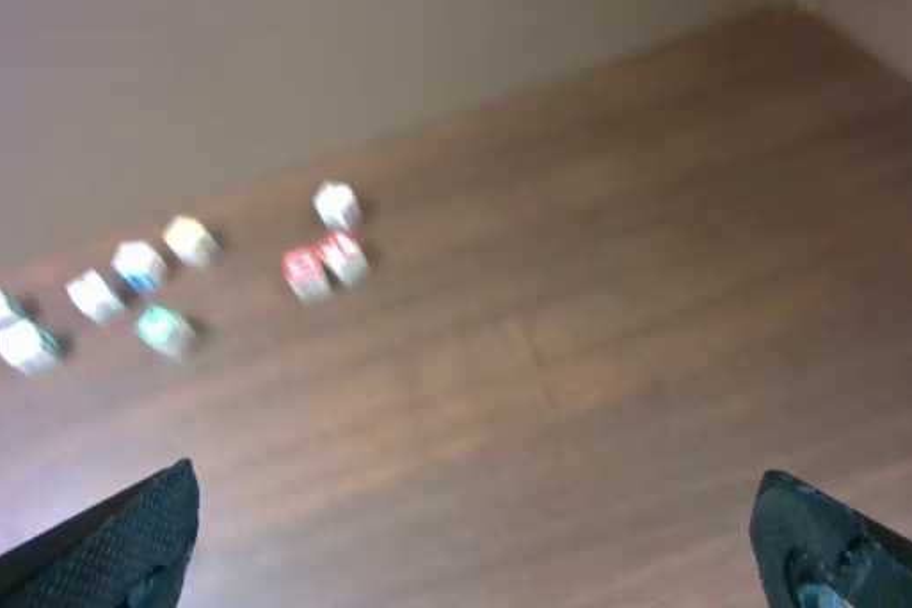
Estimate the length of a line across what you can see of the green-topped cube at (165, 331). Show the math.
True size ≈ 4.9 cm
Edge pixels: (139, 318), (190, 343)
Apparent size = √((190 − 139)² + (343 − 318)²) = 57 px
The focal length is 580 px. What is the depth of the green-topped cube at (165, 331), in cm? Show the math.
Depth = focal length × true size / apparent size = 580 × 4.9 / 57 = 49.9 cm
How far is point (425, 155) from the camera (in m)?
0.636
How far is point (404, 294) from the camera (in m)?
0.530
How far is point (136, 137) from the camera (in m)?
0.568
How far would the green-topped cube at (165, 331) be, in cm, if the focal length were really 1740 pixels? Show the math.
Depth = focal length × true size / apparent size = 1740 × 4.9 / 57 = 149.6 cm
